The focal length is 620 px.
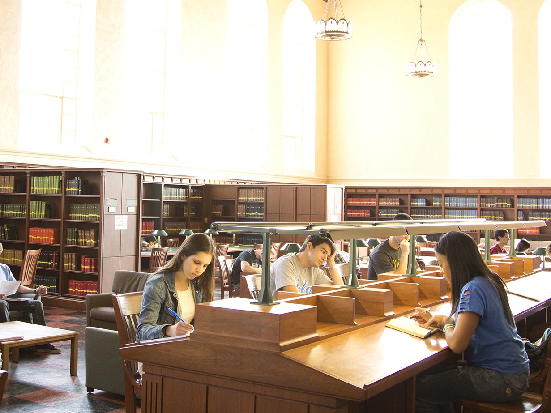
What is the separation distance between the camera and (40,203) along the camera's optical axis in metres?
8.30

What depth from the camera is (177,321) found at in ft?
9.90

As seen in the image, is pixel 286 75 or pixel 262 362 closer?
pixel 262 362

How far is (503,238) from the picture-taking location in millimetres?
8139

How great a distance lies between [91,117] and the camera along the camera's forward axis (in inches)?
400

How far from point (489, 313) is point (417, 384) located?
0.43m

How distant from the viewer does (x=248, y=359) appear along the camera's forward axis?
2.08 metres

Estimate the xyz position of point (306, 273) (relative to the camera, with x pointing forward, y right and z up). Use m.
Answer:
(4.01, 0.20, -0.43)

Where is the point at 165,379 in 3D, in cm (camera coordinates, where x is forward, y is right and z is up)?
(230, -41, -64)

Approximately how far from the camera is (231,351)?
2.11 metres

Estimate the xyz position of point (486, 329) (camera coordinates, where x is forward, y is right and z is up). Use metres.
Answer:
(2.64, 0.88, -0.52)

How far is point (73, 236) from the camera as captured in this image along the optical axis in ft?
26.4

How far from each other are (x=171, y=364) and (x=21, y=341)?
2505 mm

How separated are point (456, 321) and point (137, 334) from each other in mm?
1449

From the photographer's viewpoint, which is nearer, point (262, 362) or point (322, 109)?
point (262, 362)

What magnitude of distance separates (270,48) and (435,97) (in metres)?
4.09

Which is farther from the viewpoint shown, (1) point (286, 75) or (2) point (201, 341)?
(1) point (286, 75)

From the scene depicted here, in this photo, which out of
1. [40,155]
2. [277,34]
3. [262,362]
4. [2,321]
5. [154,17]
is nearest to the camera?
[262,362]

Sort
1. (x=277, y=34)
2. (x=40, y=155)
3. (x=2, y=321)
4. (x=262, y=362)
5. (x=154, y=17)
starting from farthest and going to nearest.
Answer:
1. (x=277, y=34)
2. (x=154, y=17)
3. (x=40, y=155)
4. (x=2, y=321)
5. (x=262, y=362)

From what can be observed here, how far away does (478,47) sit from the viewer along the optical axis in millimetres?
14500

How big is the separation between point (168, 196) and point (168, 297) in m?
8.35

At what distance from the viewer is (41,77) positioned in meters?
9.73

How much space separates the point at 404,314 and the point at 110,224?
5.62 m
